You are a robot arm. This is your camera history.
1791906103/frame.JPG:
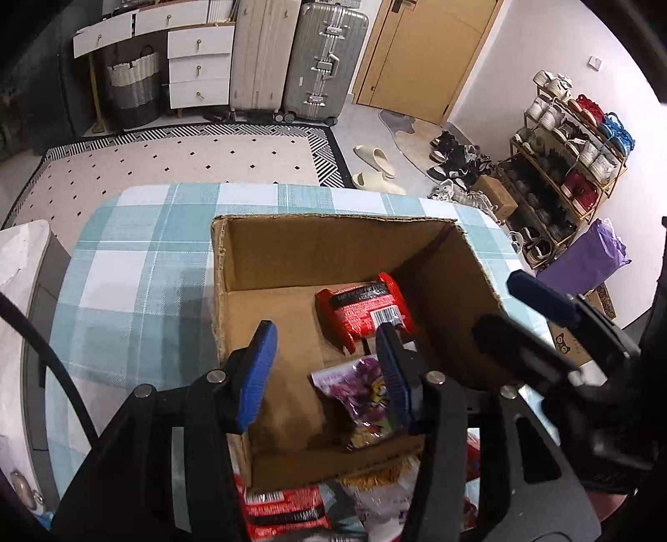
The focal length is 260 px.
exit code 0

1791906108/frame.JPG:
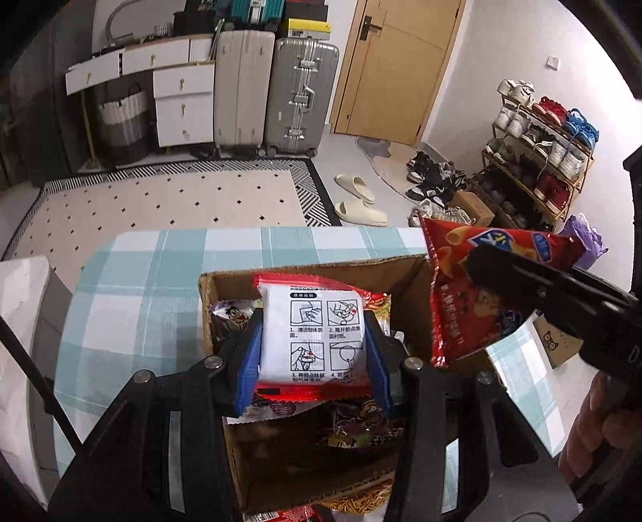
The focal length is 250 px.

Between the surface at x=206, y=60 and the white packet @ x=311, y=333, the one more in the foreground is the white packet @ x=311, y=333.
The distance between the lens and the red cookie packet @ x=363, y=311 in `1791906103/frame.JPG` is 21.4 centimetres.
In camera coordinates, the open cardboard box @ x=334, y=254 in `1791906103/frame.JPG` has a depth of 23.2 centimetres.
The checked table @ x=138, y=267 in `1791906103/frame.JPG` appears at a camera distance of 24.4 centimetres.
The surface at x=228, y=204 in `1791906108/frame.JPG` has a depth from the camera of 120.7 centimetres.
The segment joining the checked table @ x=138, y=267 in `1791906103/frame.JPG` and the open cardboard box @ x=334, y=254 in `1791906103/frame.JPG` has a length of 22.9 centimetres.
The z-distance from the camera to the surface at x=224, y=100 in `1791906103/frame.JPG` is 134.4 centimetres.
